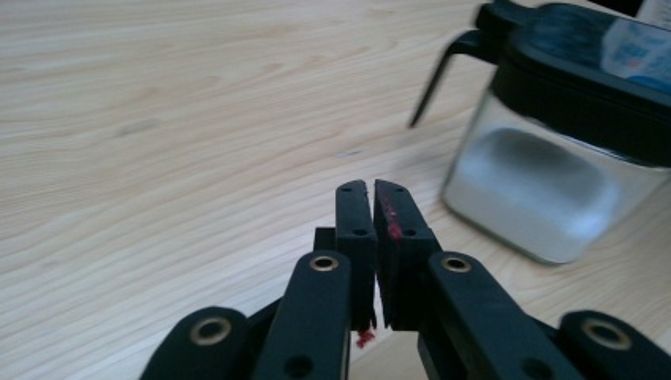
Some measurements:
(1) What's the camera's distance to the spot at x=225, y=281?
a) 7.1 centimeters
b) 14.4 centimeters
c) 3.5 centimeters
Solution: b
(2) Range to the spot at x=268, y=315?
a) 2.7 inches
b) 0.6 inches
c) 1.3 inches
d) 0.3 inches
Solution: a
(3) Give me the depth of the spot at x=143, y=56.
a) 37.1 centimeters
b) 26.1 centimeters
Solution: b
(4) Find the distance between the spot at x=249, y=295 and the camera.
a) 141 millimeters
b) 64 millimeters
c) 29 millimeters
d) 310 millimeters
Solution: a
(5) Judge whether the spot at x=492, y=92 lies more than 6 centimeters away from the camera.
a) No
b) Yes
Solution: b
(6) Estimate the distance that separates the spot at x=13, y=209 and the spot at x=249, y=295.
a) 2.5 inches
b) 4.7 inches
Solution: b
